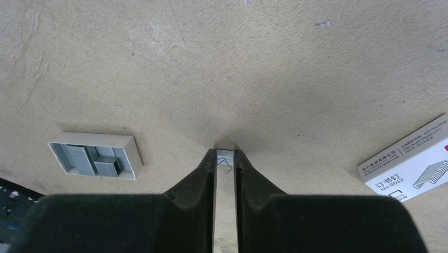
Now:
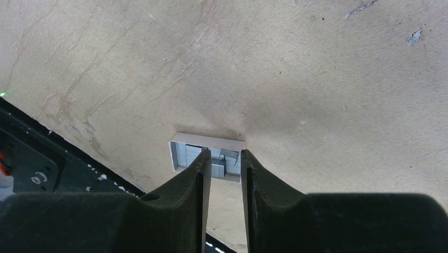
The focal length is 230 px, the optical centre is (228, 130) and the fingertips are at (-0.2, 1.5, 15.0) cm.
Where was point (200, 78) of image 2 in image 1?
[58, 72]
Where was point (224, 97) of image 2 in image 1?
[91, 90]
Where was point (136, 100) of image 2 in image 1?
[7, 107]
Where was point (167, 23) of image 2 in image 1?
out of view
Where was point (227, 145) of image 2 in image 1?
[111, 141]
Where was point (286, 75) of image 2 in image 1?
[140, 56]
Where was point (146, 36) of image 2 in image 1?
out of view
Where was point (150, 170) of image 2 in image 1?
[58, 179]
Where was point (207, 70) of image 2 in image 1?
[61, 62]
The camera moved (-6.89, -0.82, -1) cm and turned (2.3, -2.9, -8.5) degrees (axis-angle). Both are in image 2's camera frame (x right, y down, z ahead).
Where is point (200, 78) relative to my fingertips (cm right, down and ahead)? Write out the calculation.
In image 1: (58, 72)
Lens distortion: small
Corrected for the turn = (58, 72) rotated by (-2.3, 2.9, 8.5) degrees = (86, 61)
Parallax in x = 86 - 200 = -114 px
Pixels from centre = 86 - 228 = -142 px
Depth = (focal length * move right - pixels from centre * move ahead) / parallax = (230 * (-6.89) - (-142) * (-1)) / (-114) = (-1584.7 - 142) / (-114) = -1726.7 / (-114) = 15.1 cm
Right of the camera = (x - centre x) * depth / focal length = (200 - 228) * 15.1 / 230 = -1.8 cm
Down from the camera = (y - centre y) * depth / focal length = (78 - 130) * 15.1 / 230 = -3.4 cm
Offset = (right, down, depth) - fingertips = (-1.8, -3.4, 15.1) - (-0.2, 1.5, 15.0) = (-1.6, -4.9, 0.1) cm
Between the fingers? no
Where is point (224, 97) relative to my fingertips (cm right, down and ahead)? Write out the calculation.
In image 1: (91, 90)
Lens distortion: small
Corrected for the turn = (91, 90) rotated by (-2.3, 2.9, 8.5) degrees = (114, 82)
Parallax in x = 114 - 224 = -110 px
Pixels from centre = 114 - 228 = -114 px
Depth = (focal length * move right - pixels from centre * move ahead) / parallax = (230 * (-6.89) - (-114) * (-1)) / (-110) = (-1584.7 - 114) / (-110) = -1698.7 / (-110) = 15.4 cm
Right of the camera = (x - centre x) * depth / focal length = (224 - 228) * 15.4 / 230 = -0.3 cm
Down from the camera = (y - centre y) * depth / focal length = (97 - 130) * 15.4 / 230 = -2.2 cm
Offset = (right, down, depth) - fingertips = (-0.3, -2.2, 15.4) - (-0.2, 1.5, 15.0) = (-0.1, -3.7, 0.4) cm
Between the fingers? no
